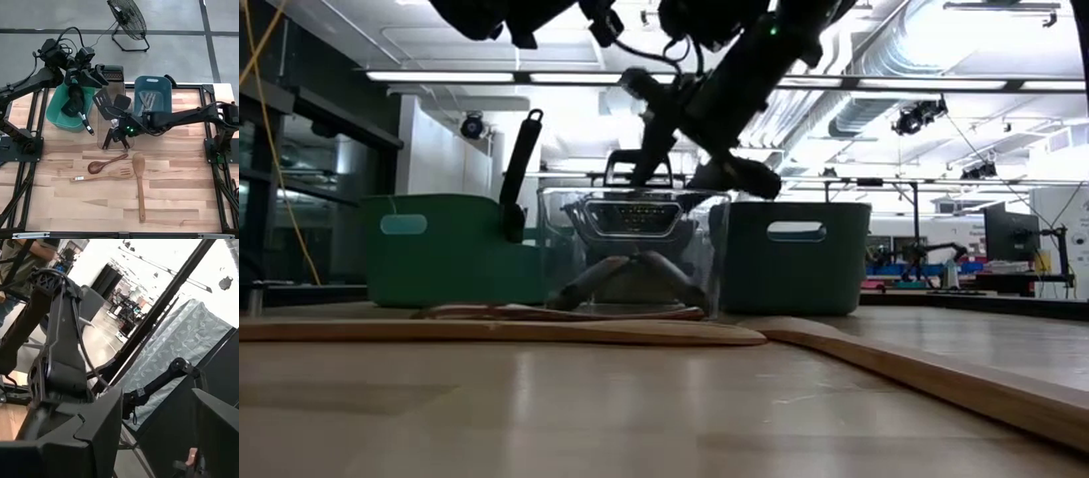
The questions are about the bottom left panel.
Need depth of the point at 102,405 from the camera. 80mm
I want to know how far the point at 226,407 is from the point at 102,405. 46mm
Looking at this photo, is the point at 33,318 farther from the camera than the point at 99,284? No
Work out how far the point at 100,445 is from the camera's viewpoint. 65mm
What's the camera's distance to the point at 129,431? 2523mm
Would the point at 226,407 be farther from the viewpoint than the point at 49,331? No
